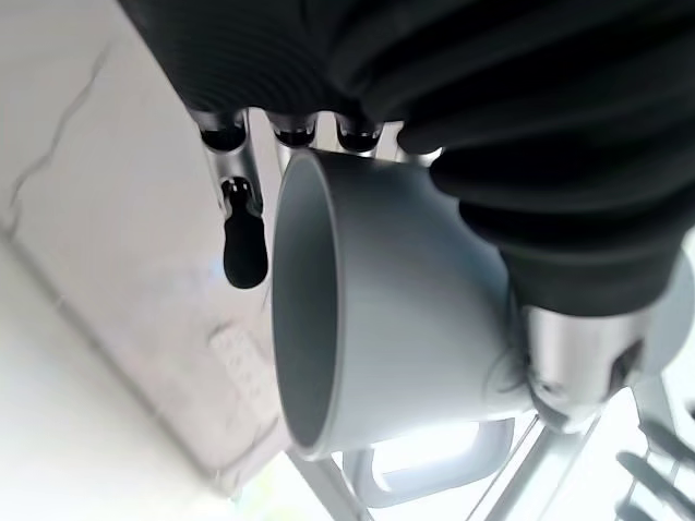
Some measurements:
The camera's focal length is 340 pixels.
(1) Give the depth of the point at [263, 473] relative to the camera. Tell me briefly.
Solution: 28.1 inches.
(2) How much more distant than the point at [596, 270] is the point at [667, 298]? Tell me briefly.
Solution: The gap is 0.9 inches.
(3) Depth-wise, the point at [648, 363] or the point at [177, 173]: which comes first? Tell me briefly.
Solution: The point at [648, 363], by the look of it.
